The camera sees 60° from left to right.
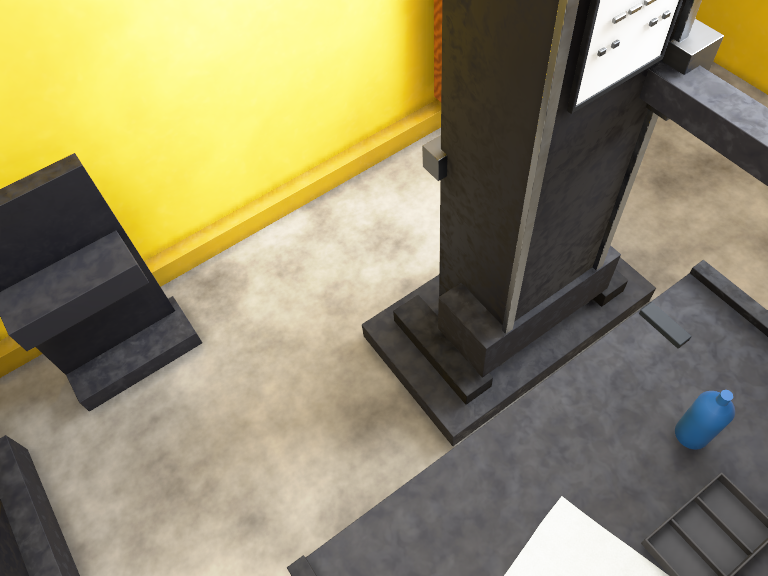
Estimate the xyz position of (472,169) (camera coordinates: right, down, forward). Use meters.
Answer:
(0.219, -0.294, 1.632)

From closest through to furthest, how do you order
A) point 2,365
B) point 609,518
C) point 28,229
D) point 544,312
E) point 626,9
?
point 626,9
point 609,518
point 28,229
point 544,312
point 2,365

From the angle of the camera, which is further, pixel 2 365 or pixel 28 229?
pixel 2 365

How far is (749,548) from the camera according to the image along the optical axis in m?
1.253

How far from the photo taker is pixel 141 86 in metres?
2.033

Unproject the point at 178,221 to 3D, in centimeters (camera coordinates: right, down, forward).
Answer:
(-78.2, -25.3, 250.7)

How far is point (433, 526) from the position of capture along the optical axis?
1.338 metres

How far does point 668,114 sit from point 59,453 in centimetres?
212.1

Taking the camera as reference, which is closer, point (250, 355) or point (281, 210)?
point (250, 355)

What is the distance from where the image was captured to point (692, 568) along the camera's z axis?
4.133 feet

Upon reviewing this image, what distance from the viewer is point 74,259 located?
1.953 meters

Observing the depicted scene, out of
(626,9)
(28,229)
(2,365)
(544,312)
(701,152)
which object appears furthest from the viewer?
(701,152)

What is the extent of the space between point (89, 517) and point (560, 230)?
170.9 centimetres

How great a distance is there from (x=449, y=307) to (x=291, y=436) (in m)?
0.701

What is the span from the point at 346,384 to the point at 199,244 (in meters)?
0.817

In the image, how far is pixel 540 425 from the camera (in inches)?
56.66

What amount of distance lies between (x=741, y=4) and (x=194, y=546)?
9.950 feet

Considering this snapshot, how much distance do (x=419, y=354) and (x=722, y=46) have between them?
6.857ft

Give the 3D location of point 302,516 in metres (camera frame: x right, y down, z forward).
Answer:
(-0.256, 0.719, 2.073)

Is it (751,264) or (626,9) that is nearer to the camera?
(626,9)

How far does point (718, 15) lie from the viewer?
2.945 meters

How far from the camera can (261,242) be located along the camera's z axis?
267.9 cm

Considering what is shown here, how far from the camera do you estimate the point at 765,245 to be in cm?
251.4
